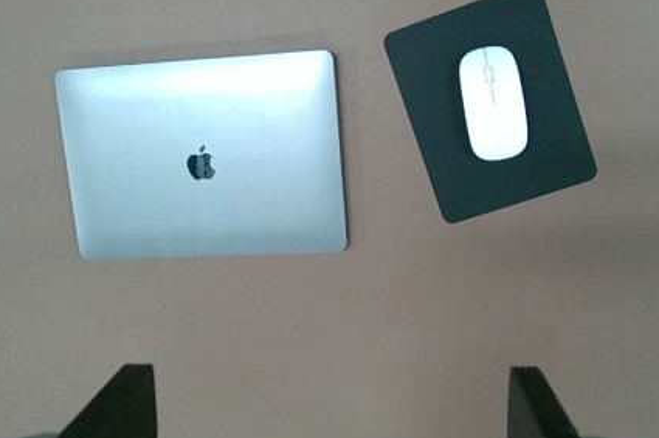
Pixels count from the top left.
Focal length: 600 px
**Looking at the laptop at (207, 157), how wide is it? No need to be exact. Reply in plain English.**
Close to 21cm.

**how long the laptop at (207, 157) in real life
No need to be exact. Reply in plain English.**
About 30cm.

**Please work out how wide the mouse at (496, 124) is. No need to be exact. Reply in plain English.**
Somewhere near 6cm.

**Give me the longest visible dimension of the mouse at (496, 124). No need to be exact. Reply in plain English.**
I make the mouse at (496, 124) about 11cm.

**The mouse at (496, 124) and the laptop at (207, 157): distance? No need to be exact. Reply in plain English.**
It's about 30cm.

